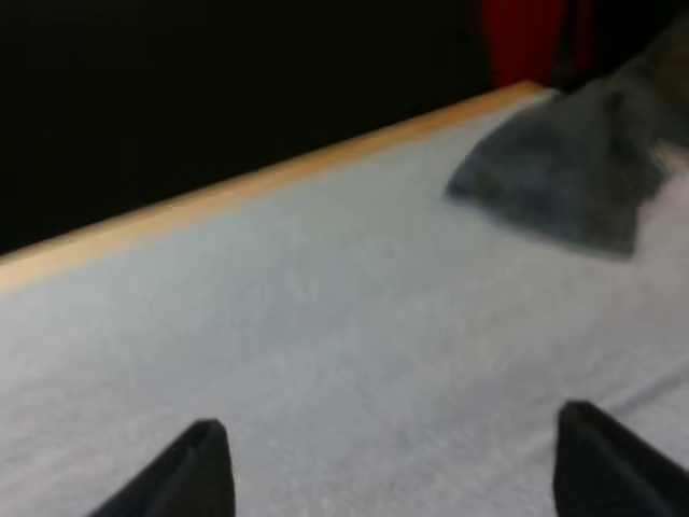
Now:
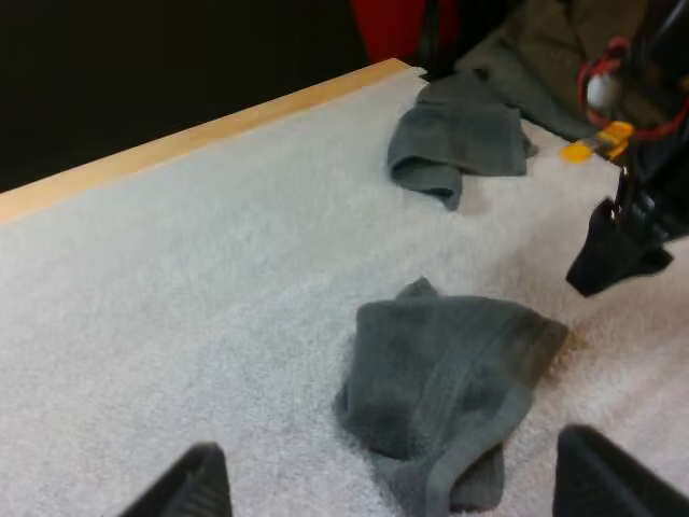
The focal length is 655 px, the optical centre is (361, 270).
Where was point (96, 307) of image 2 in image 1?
[242, 302]
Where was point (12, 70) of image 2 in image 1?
[187, 93]
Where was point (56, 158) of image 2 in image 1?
[217, 175]
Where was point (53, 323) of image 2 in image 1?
[204, 313]
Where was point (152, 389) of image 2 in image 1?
[286, 378]
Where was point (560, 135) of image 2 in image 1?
out of view
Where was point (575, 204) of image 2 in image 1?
out of view
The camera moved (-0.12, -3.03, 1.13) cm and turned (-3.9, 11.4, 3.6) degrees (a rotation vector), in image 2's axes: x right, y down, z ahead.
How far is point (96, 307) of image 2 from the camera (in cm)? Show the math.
In image 1: (242, 302)
Lens distortion: small
Corrected for the turn = (242, 302) rotated by (3.9, -11.4, -3.6) degrees = (102, 270)
Parallax in y = 270 - 307 = -37 px
Pixels from centre = 270 - 270 = 0 px
Depth = (focal length * move down - pixels from centre * move ahead) / parallax = (655 * (-3.03) - 0 * 1.13) / (-37) = (-1984.65 - 0) / (-37) = -1984.65 / (-37) = 53.6 cm
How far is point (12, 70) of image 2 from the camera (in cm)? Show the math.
In image 1: (187, 93)
Lens distortion: small
Corrected for the turn = (187, 93) rotated by (3.9, -11.4, -3.6) degrees = (18, 44)
Parallax in y = 44 - 70 = -26 px
Pixels from centre = 44 - 270 = -226 px
Depth = (focal length * move down - pixels from centre * move ahead) / parallax = (655 * (-3.03) - (-226) * 1.13) / (-26) = (-1984.65 - (-255.38)) / (-26) = -1729.27 / (-26) = 66.5 cm
